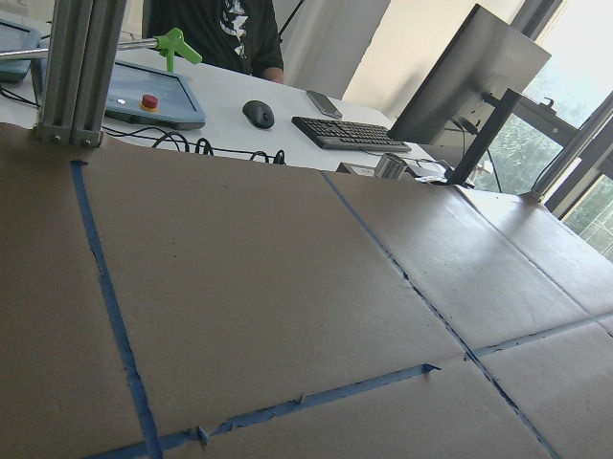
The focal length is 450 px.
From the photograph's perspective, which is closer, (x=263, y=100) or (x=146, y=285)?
(x=146, y=285)

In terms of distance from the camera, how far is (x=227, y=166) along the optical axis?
2.155ft

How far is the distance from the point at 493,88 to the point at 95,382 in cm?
111.6

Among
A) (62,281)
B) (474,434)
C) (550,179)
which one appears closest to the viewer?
(62,281)

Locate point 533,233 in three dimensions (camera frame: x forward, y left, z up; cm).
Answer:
(103.8, -52.9, -0.4)

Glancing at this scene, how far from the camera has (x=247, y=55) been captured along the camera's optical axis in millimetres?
1656

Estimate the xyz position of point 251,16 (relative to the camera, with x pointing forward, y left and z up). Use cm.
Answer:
(162.5, 20.3, 78.7)

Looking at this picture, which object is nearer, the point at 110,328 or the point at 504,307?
the point at 110,328

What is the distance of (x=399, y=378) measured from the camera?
464 millimetres

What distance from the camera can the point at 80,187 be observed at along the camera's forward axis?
481 mm

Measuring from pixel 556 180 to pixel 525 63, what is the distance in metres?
0.330

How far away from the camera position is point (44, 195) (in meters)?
0.448

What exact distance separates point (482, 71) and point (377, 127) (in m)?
0.468

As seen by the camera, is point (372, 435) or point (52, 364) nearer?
point (52, 364)

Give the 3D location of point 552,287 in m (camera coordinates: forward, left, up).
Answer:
(0.833, -0.459, -0.104)

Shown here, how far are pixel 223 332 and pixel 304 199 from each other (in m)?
0.314

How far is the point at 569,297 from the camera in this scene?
0.829m

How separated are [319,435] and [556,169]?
1111 mm

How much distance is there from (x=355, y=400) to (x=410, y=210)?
0.481 meters

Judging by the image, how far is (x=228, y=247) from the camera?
0.512 m

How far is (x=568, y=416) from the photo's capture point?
0.537 metres

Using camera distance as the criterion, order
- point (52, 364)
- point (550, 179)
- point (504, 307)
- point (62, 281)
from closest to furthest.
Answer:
point (52, 364)
point (62, 281)
point (504, 307)
point (550, 179)

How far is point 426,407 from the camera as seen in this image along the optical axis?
17.58 inches
